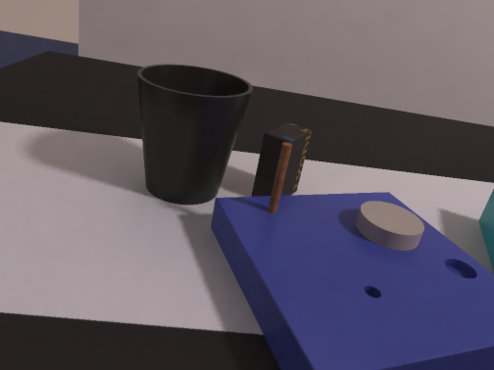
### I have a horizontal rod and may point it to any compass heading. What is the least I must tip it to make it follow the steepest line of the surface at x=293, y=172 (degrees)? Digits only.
90

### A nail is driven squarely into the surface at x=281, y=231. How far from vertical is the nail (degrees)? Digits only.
0

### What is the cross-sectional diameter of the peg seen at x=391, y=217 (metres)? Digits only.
0.04

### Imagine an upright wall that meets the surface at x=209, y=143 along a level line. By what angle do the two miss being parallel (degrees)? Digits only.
8

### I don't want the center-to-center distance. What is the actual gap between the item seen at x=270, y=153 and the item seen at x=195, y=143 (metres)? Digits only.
0.02

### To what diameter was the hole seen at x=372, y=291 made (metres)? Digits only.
0.01

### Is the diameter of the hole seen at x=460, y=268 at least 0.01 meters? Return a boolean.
True

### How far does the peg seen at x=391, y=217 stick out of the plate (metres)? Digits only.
0.01

